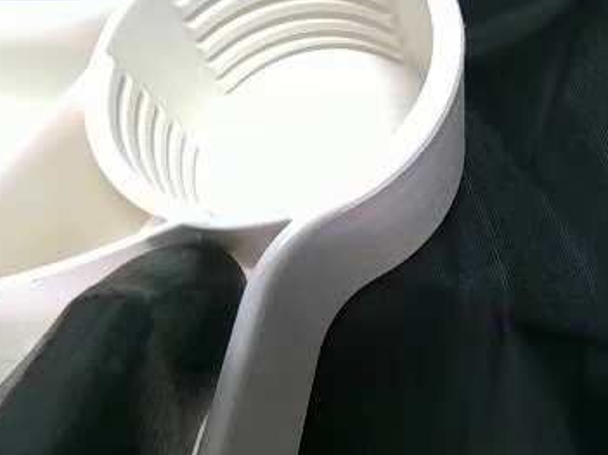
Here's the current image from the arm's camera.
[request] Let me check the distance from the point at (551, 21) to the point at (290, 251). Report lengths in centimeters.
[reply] 6.6cm.
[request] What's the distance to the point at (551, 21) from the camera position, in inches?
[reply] 4.6in.
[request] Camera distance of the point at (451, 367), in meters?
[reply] 0.105m.
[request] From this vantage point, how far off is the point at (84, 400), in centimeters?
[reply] 6.5cm.
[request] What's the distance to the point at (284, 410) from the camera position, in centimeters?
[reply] 9.5cm.
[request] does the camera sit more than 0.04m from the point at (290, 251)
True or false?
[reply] True.
